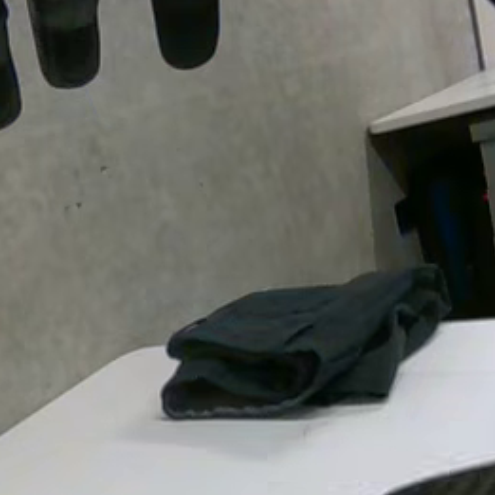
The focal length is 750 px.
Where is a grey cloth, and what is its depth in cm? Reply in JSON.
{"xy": [279, 349], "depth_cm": 64.2}
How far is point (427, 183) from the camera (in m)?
1.914
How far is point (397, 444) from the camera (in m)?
0.561
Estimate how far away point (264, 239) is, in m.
1.354
